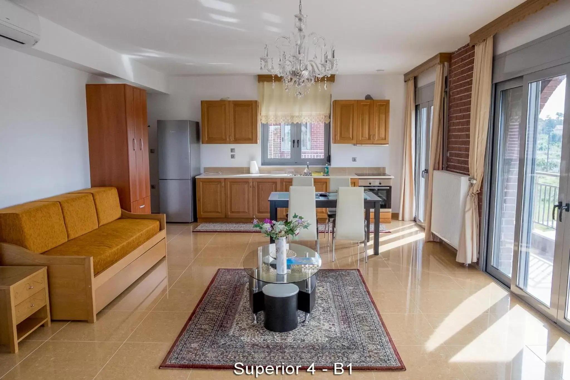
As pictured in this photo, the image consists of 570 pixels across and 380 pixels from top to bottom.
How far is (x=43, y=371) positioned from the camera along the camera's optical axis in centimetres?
262

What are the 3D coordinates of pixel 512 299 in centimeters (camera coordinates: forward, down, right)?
(374, 100, 207)

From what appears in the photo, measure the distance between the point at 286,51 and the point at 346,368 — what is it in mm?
3919

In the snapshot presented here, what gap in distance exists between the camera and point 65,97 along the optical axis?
185 inches

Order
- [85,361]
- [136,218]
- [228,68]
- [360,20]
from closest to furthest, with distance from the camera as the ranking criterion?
[85,361]
[360,20]
[136,218]
[228,68]

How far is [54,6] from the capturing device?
3537 millimetres

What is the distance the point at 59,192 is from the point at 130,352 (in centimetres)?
254

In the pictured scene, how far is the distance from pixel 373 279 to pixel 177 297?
78.1 inches

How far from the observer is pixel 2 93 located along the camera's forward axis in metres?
3.73

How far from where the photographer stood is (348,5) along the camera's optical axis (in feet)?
11.5

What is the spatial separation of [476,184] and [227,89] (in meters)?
4.67

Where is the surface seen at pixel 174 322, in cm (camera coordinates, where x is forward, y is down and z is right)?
(332, 107, -89)

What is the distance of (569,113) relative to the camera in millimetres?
3086

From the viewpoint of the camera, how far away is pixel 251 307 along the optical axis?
10.9 ft

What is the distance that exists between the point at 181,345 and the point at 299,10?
8.86ft

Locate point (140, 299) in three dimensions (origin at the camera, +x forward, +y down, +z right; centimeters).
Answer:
(382, 102, -135)

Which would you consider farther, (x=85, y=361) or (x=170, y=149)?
(x=170, y=149)

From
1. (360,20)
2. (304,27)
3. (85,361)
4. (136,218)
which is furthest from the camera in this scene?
(136,218)

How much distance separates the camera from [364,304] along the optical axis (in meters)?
3.64

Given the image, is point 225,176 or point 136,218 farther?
point 225,176

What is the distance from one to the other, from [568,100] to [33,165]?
15.8 feet

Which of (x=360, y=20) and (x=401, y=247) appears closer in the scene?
(x=360, y=20)

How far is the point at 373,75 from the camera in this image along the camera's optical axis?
7.35 meters
